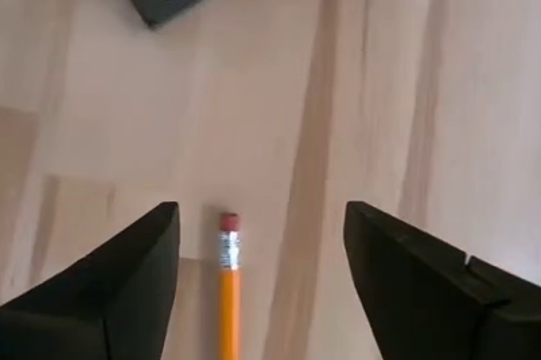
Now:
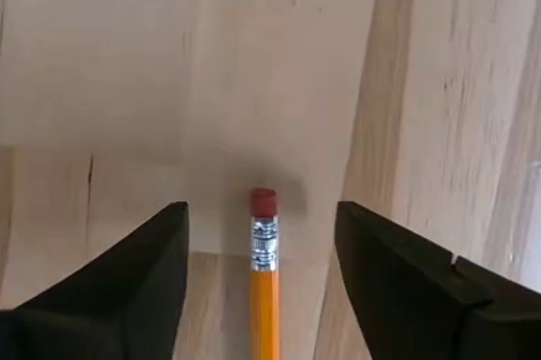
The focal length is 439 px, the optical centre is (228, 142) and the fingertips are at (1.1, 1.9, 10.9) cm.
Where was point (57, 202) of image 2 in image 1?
[85, 218]
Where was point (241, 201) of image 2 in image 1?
[213, 221]
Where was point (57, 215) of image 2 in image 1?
[84, 229]
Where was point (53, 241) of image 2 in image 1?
[78, 246]
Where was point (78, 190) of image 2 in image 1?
[100, 210]
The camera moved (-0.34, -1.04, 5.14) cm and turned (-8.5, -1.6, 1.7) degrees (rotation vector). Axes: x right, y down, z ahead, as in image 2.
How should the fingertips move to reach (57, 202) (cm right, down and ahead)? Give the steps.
In image 1: (85, 218)
Lens distortion: small
With the camera's turn undone = (85, 218) rotated by (8.5, 1.6, -1.7) degrees = (102, 156)
Parallax in y = 156 - 202 = -46 px
Pixels from centre = 156 - 142 = 14 px
Depth = (focal length · move down - pixels from centre · move ahead) / parallax = (439 · (-1.04) - 14 · 5.14) / (-46) = (-456.56 - 71.96) / (-46) = -528.52 / (-46) = 11.5 cm
Right of the camera = (x - centre x) · depth / focal length = (57 - 228) · 11.5 / 439 = -4.5 cm
Down from the camera = (y - centre y) · depth / focal length = (202 - 142) · 11.5 / 439 = 1.6 cm
From the fingertips = (right, down, depth) - fingertips = (-4.5, 1.6, 11.5) - (1.1, 1.9, 10.9) = (-5.6, -0.3, 0.6) cm
Is that point where the fingertips would close? no
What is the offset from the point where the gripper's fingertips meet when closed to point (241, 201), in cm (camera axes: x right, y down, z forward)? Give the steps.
In image 1: (213, 221)
Lens distortion: small
With the camera's turn undone = (213, 221) rotated by (8.5, 1.6, -1.7) degrees = (227, 155)
Parallax in y = 155 - 201 = -46 px
Pixels from centre = 155 - 142 = 13 px
Depth = (focal length · move down - pixels from centre · move ahead) / parallax = (439 · (-1.04) - 13 · 5.14) / (-46) = (-456.56 - 66.82) / (-46) = -523.38 / (-46) = 11.4 cm
Right of the camera = (x - centre x) · depth / focal length = (241 - 228) · 11.4 / 439 = 0.3 cm
Down from the camera = (y - centre y) · depth / focal length = (201 - 142) · 11.4 / 439 = 1.5 cm
From the fingertips = (right, down, depth) - fingertips = (0.3, 1.5, 11.4) - (1.1, 1.9, 10.9) = (-0.8, -0.4, 0.5) cm
Is that point where the fingertips would close? maybe
